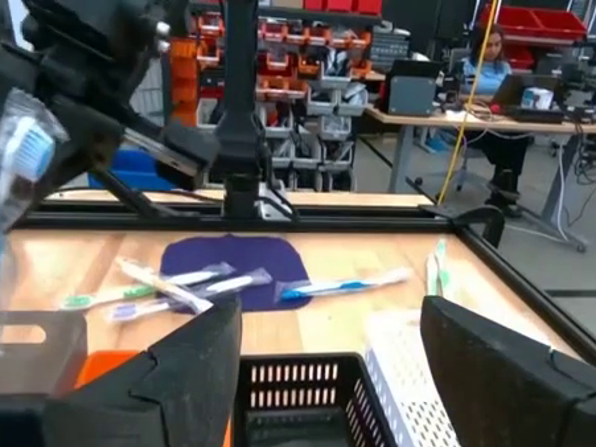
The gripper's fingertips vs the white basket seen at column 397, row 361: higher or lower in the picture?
Higher
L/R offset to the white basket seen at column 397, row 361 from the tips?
Right: 7cm
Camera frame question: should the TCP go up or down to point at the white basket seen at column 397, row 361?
Down
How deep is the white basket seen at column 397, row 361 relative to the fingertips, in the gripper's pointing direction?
17cm
